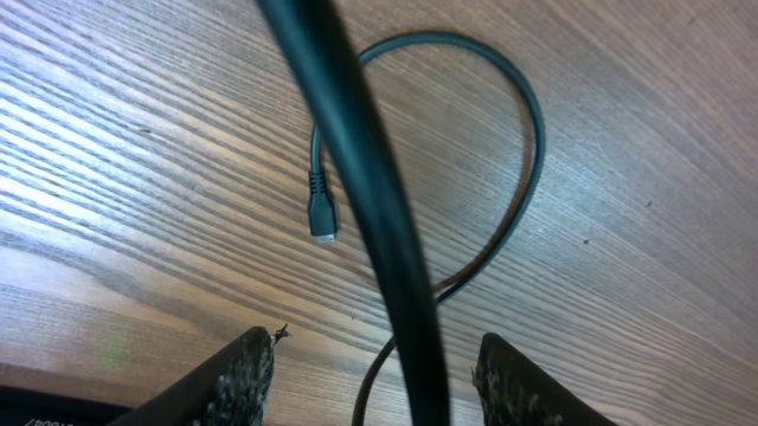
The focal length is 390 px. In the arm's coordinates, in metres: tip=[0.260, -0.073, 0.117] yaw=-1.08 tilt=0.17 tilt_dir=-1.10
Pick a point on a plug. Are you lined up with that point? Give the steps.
Plug: pixel (322, 212)
Spot straight below the gripper: (336, 170)
Offset right in the image ≈ -0.009 m
Offset up in the image ≈ -0.023 m
Image right, in the arm's axes = (cos(yaw), sin(yaw)) = (cos(-1.08), sin(-1.08)) = (0.471, -0.882)
Image up, in the arm's axes = (-sin(yaw), cos(yaw)) = (0.882, 0.471)
Move = offset right × image right + offset up × image up = -0.009 × (0.471, -0.882) + (-0.023) × (0.882, 0.471) = (-0.025, -0.003) m
New position = tip + move = (0.260, -0.073) + (-0.025, -0.003) = (0.235, -0.076) m
Distance to move = √((-0.025)² + (-0.003)²) = 0.025 m
Lined up (within 0.02 m)? 0.025 ≥ 0.02, so no
